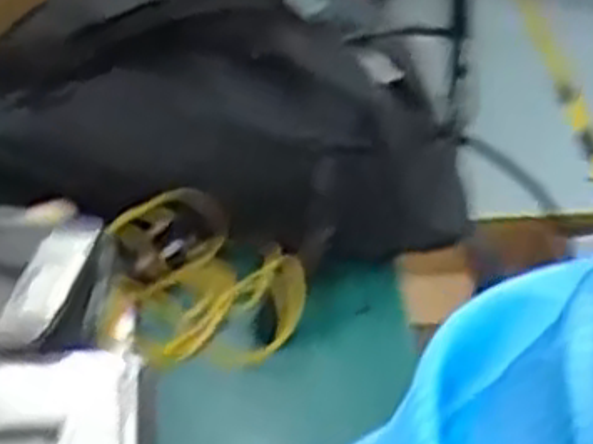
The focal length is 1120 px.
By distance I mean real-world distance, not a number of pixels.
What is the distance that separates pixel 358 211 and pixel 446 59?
1380 mm

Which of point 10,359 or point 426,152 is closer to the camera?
point 10,359

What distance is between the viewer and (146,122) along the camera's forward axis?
1.914 feet

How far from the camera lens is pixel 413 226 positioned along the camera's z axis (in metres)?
0.564

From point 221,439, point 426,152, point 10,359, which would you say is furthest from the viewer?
point 426,152

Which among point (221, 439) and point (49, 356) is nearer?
point (49, 356)

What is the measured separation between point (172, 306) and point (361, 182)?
0.113 m

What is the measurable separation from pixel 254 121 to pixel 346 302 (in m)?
0.100

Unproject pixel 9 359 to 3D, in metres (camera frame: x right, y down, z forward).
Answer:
(-0.118, 0.056, 0.458)

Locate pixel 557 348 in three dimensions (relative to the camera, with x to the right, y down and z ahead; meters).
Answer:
(0.071, 0.034, 0.301)

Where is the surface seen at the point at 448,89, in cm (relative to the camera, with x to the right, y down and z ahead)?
(26.5, -23.1, 196.5)

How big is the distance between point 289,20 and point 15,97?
175 mm

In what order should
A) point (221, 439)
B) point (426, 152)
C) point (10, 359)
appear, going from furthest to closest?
point (426, 152) > point (221, 439) > point (10, 359)

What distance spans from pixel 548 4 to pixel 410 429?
1954mm

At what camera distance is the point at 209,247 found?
1.885 ft

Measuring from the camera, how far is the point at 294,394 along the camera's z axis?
1.716 feet

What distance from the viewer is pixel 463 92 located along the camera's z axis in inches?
78.14

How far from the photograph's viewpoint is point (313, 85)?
540 millimetres

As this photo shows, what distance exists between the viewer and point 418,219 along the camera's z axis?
565mm

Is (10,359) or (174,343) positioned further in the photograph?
(174,343)

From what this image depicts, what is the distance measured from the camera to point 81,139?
0.601 m

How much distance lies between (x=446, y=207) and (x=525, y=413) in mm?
274

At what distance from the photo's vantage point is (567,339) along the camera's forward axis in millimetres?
301
